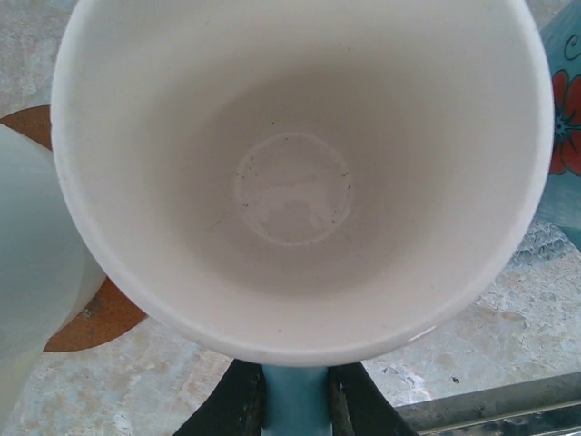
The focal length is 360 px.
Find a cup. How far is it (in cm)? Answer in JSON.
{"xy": [301, 179], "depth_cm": 14.3}
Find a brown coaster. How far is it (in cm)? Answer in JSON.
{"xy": [110, 315], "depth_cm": 15.5}
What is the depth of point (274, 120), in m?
0.133
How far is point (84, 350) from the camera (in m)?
0.165
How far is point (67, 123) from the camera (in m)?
0.061
